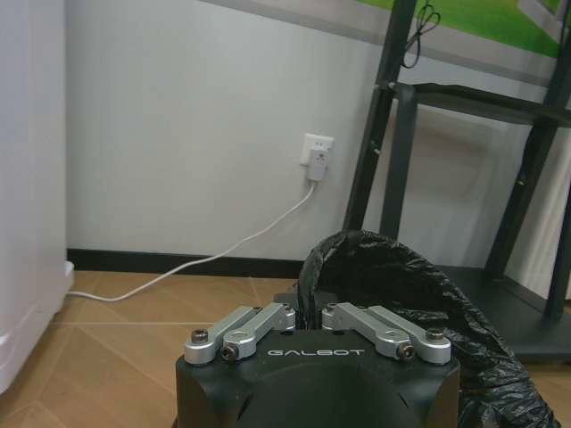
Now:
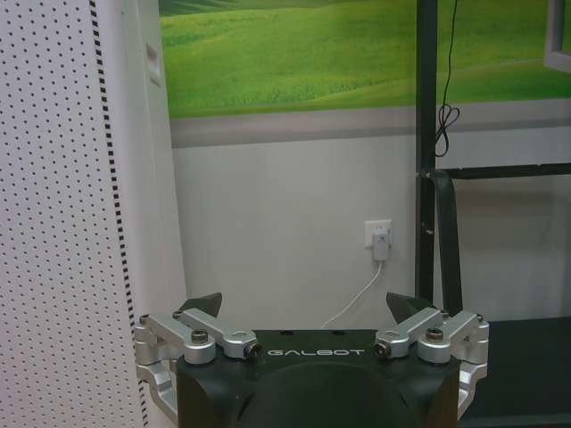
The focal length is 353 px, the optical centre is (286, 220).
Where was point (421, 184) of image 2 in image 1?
[379, 97]
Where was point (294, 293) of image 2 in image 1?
[210, 203]
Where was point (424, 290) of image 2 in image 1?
[355, 217]
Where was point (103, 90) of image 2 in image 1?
out of view
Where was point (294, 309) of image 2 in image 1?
[207, 222]
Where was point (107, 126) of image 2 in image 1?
out of view
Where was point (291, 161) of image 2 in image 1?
[233, 37]
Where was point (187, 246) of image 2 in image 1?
[78, 117]
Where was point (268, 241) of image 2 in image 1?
[188, 133]
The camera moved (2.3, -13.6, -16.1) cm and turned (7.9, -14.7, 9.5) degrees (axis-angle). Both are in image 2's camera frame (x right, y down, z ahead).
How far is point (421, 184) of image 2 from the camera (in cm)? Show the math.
Same point in image 1: (379, 97)
Lens distortion: small
With the camera's turn undone = (379, 97) rotated by (-7.9, 14.7, -9.5) degrees = (458, 118)
Parallax in y = 118 - 184 = -66 px
Pixels from centre = 118 - 220 = -102 px
Depth = (focal length · move down - pixels from centre · move ahead) / parallax = (353 · (-13.6) - (-102) · (-16.1)) / (-66) = (-4800.8 - 1642.2) / (-66) = -6443 / (-66) = 97.6 cm
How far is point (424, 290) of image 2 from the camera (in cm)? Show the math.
Same point in image 1: (355, 217)
Lens distortion: small
With the camera's turn undone = (355, 217) rotated by (-7.9, 14.7, -9.5) degrees = (459, 247)
Parallax in y = 247 - 290 = -43 px
Pixels from centre = 247 - 220 = 27 px
Depth = (focal length · move down - pixels from centre · move ahead) / parallax = (353 · (-13.6) - 27 · (-16.1)) / (-43) = (-4800.8 - (-434.7)) / (-43) = -4366.1 / (-43) = 101.5 cm
